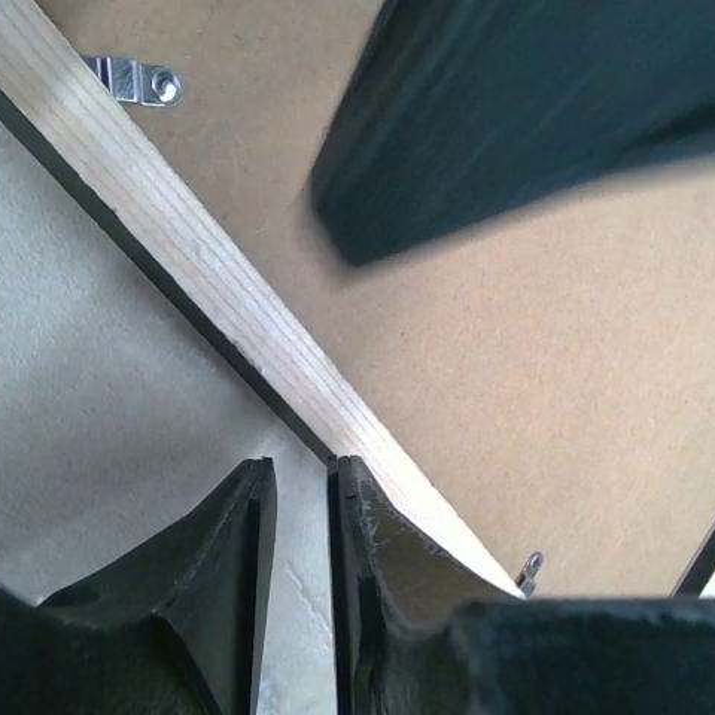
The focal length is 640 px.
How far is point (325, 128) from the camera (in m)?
0.150
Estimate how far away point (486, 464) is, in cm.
19.9
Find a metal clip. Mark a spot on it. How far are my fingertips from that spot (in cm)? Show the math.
Where the fingertips would meet: pixel (303, 472), depth ≈ 14.8 cm
Metal clip: pixel (145, 85), depth ≈ 12.7 cm
Forward = object depth - fingertip depth = 12.7 - 14.8 = -2.1 cm
Right of the fingertips ≈ -3.1 cm
Down from the fingertips ≈ -8.0 cm
Distance = √(forward² + right² + down²) = √((-2.1)² + (-3.1)² + (-8.0)²) = 8.8 cm
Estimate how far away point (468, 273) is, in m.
0.181
